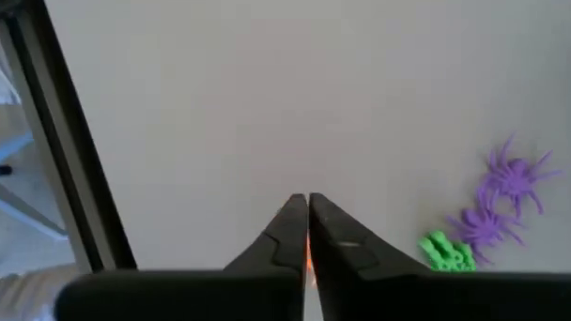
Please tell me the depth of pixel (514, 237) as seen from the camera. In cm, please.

13.6

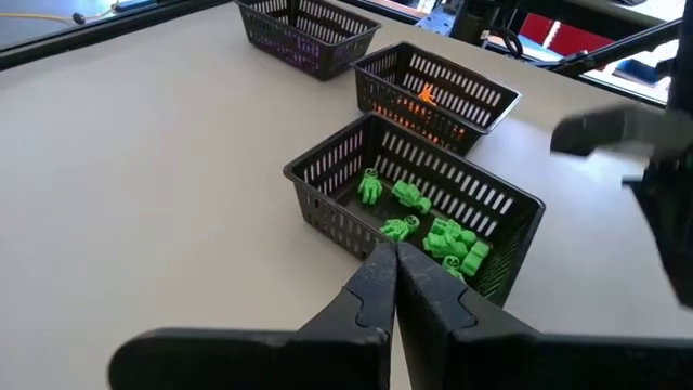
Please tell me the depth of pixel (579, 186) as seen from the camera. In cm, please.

36.9

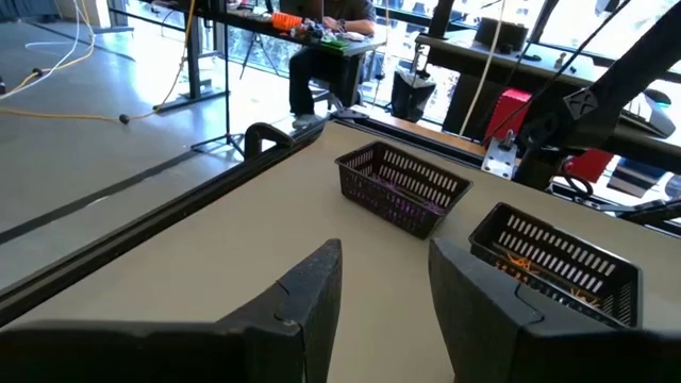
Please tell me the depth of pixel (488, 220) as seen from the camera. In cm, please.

40.2

